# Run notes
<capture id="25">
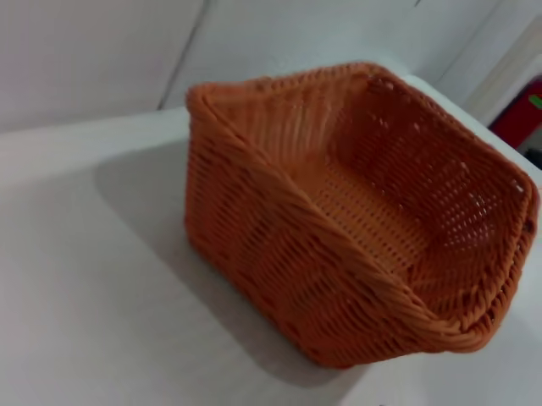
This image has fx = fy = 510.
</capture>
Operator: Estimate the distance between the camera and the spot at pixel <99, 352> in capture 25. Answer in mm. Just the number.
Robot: 246
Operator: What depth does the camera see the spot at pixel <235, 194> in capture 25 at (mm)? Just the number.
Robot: 272
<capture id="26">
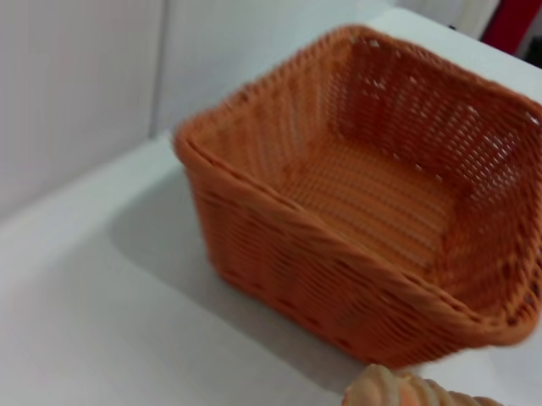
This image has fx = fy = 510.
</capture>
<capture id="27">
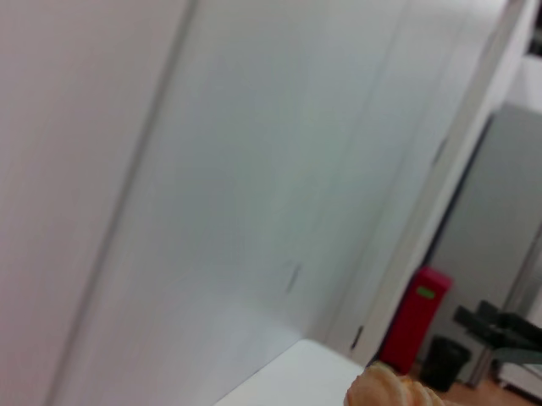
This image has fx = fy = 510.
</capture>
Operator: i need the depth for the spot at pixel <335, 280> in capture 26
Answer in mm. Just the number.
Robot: 255
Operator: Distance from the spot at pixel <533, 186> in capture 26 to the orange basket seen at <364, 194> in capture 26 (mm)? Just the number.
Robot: 122
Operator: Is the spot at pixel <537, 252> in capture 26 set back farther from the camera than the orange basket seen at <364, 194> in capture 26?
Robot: no
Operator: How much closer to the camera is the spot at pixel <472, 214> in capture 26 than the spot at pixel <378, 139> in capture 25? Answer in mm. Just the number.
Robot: 78
